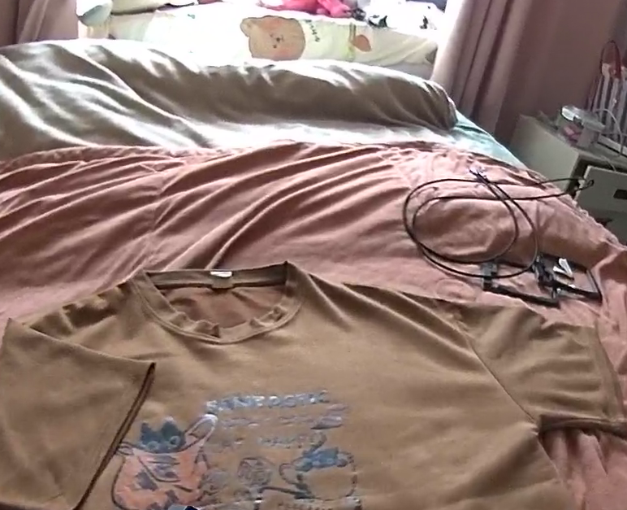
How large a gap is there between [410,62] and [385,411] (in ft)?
4.656

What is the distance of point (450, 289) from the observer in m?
0.617

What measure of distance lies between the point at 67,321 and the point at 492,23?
1486 millimetres

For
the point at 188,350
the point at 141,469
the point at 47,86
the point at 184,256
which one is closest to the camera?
the point at 141,469

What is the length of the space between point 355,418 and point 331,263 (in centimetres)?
25.3

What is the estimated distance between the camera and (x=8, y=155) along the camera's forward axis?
767 millimetres

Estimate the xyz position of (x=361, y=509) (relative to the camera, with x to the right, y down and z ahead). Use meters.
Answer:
(0.031, 0.186, 0.335)

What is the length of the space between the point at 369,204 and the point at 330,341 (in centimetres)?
28.1

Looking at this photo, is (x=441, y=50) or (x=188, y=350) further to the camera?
(x=441, y=50)

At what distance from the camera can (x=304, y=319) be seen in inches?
21.19

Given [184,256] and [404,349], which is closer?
[404,349]

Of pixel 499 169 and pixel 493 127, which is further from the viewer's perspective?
pixel 493 127

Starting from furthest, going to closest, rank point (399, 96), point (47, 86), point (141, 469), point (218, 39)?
point (218, 39) → point (399, 96) → point (47, 86) → point (141, 469)

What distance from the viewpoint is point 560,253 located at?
708 millimetres

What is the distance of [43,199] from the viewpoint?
657 millimetres

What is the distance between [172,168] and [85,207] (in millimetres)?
171

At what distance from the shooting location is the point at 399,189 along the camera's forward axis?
30.15 inches

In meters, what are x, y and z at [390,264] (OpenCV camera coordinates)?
(0.099, 0.012, 0.649)

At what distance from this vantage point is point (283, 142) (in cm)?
85.1

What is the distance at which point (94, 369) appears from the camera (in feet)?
1.454

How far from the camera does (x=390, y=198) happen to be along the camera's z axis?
746 mm

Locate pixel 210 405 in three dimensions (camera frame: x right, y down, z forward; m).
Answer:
(-0.093, 0.127, 0.420)

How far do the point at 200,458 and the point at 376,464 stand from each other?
0.144 metres
